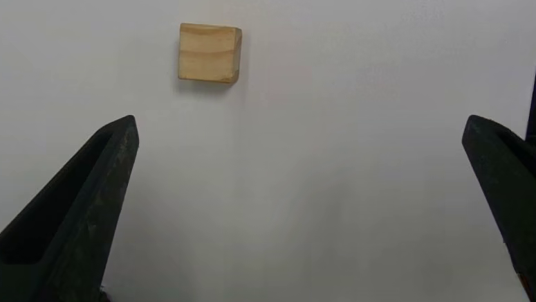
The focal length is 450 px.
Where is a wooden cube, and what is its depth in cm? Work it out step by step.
Pixel: (207, 41)
Edge pixels: (179, 51), (239, 56)
Size in pixels = sqrt((239 - 179)^2 + (56 - 51)^2) = 60 px
Physical size: about 2.7 cm
Depth = focal length * physical size / size in pixels = 450 * 2.7 / 60 = 20.2 cm
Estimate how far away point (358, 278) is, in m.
0.245
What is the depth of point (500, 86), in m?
0.220
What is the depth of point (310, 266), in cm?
24.5
